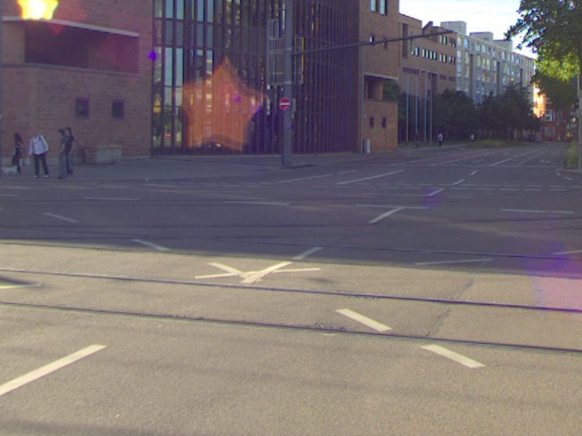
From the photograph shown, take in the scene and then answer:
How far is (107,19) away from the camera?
128 ft

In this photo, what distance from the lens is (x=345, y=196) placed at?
1846 cm

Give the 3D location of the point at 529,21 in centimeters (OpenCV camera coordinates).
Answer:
(1636, -1295, 5257)

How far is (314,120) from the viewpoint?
166 ft

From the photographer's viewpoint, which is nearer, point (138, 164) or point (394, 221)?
point (394, 221)

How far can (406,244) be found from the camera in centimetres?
1069

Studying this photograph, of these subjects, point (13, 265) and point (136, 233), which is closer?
point (13, 265)

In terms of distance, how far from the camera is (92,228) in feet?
39.9

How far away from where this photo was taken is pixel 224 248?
1021 cm

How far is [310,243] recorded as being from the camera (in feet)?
35.1

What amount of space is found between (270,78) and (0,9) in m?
13.1

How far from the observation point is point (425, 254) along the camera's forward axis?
9.85m

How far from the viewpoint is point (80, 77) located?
37920 millimetres

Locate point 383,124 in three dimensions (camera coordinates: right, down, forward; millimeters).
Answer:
(7868, -7630, 66458)

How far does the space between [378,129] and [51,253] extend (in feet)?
189

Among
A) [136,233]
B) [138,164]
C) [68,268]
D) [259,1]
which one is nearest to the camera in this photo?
[68,268]

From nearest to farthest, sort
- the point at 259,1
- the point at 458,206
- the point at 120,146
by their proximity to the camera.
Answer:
the point at 458,206 < the point at 120,146 < the point at 259,1

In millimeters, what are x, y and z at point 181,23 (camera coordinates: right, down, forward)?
(-6058, -10343, 43177)

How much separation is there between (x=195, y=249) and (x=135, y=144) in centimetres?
3226

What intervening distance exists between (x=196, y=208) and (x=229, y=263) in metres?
6.21

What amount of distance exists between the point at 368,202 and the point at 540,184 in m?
8.86

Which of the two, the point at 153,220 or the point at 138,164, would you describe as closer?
the point at 153,220

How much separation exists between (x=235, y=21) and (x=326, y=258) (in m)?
37.3
